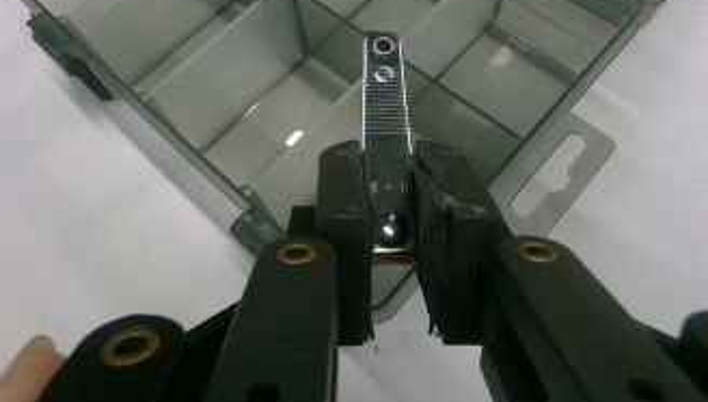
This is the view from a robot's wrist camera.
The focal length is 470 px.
The spot at pixel column 102, row 245: less than 5.1 in from camera? Yes or no?
=> No
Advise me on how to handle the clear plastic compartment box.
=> Hold it by its sides and keep it level, without squeezing its thin plastic walls too hard.
How far away from the viewer does the spot at pixel column 437, row 22 sit?
=> Its depth is about 6.0 in.
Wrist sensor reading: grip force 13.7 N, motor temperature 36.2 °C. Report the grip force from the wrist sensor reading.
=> The grip force is 13.7 N.
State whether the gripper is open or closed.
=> The gripper is closed around a small metal object.
How far does the camera sit from the spot at pixel column 55, row 55?
=> Close to 6.7 in.
So how far away from us is the nail clipper at column 385, row 96 in this picture?
=> About 4.2 in.
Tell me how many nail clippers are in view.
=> There is one nail clipper in view.
